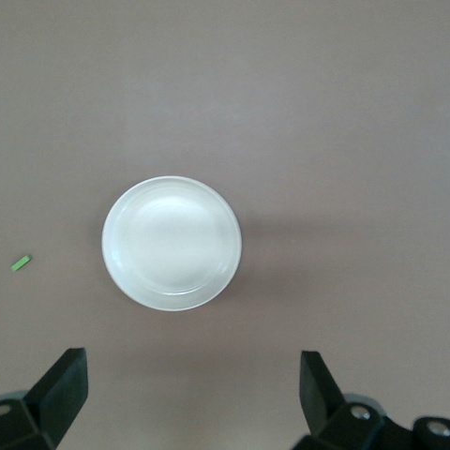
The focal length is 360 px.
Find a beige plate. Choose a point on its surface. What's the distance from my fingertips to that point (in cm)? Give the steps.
Where the fingertips would meet: pixel (196, 358), depth ≈ 16.4 cm
Beige plate: pixel (172, 244), depth ≈ 53.9 cm
Ahead = object depth − fingertip depth = 53.9 − 16.4 = 37.5 cm
Right of the fingertips ≈ -6.2 cm
Down from the fingertips ≈ -3.3 cm
Distance = √(ahead² + right² + down²) = √(37.5² + (-6.2)² + (-3.3)²) = 38.2 cm
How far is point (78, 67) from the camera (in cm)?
50.0
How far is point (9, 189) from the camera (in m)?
0.528
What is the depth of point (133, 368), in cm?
57.7
